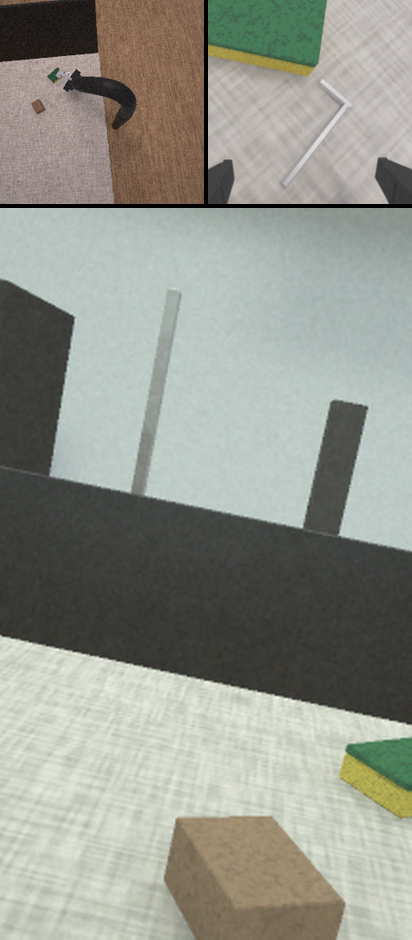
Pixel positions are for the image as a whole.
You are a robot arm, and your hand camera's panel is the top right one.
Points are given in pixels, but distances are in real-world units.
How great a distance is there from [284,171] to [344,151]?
49mm

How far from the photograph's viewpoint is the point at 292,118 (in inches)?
6.73

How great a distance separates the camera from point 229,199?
0.481 feet

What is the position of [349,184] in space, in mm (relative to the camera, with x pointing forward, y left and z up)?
(171, -30, -62)

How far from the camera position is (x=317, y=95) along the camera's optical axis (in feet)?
0.593

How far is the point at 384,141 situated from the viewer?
186 millimetres

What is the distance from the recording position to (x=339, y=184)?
16.9cm

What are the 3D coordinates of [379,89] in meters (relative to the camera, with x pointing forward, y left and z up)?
(0.196, -0.059, 0.011)

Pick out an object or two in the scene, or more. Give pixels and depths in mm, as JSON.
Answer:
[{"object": "sponge", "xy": [257, 22], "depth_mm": 154}, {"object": "hex key", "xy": [320, 135], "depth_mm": 168}]

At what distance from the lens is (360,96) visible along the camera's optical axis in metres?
0.190

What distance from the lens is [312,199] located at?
16.1 cm

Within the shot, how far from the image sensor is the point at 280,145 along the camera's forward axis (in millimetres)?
164
